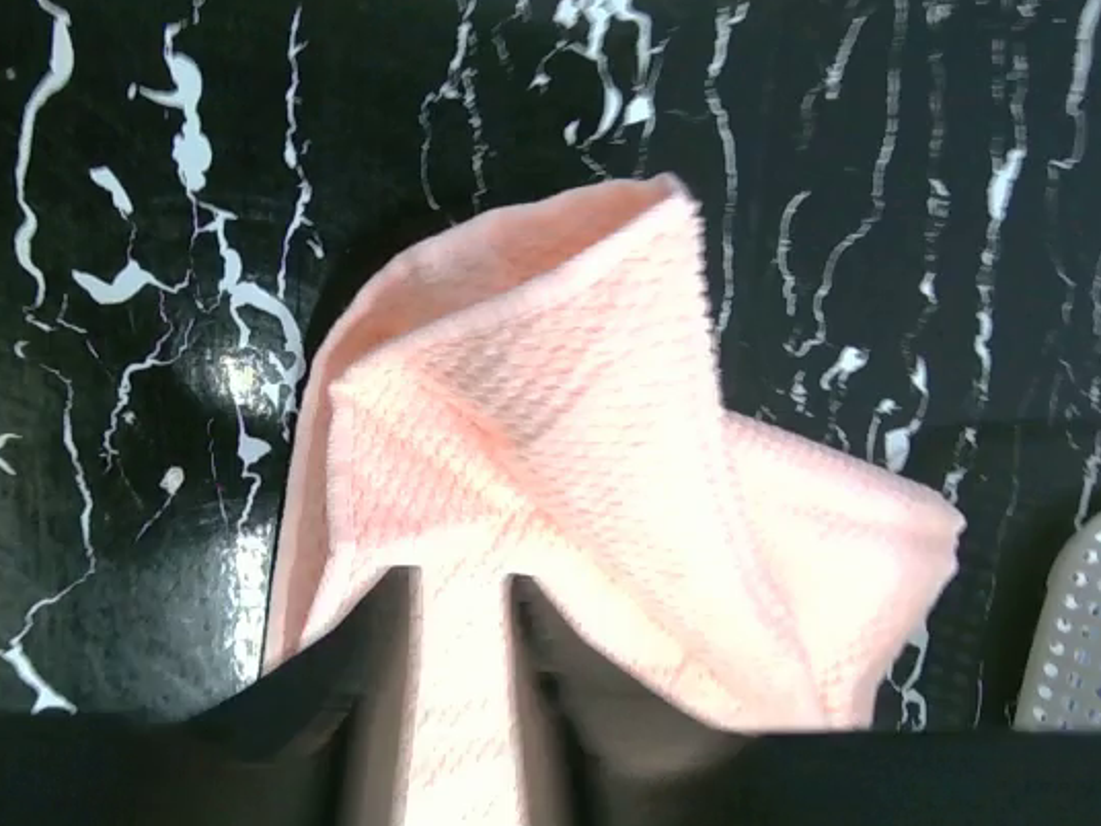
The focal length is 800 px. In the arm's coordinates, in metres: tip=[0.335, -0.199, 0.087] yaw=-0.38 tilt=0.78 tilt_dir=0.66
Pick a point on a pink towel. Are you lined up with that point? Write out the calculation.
Pink towel: pixel (514, 416)
Going straight down, the gripper lands at: (345, 513)
Offset right in the picture ≈ 0.031 m
Offset up in the picture ≈ 0.028 m
Picture right, in the arm's axes = (cos(yaw), sin(yaw)) = (cos(-0.38), sin(-0.38)) = (0.929, -0.371)
Picture up, in the arm's axes = (-sin(yaw), cos(yaw)) = (0.371, 0.929)
Move = offset right × picture right + offset up × picture up = 0.031 × (0.929, -0.371) + 0.028 × (0.371, 0.929) = (0.039, 0.015) m
New position = tip + move = (0.335, -0.199) + (0.039, 0.015) = (0.374, -0.184) m
Distance to move = √(0.039² + 0.015²) = 0.042 m
Lined up (within 0.02 m)? 0.042 ≥ 0.02, so no
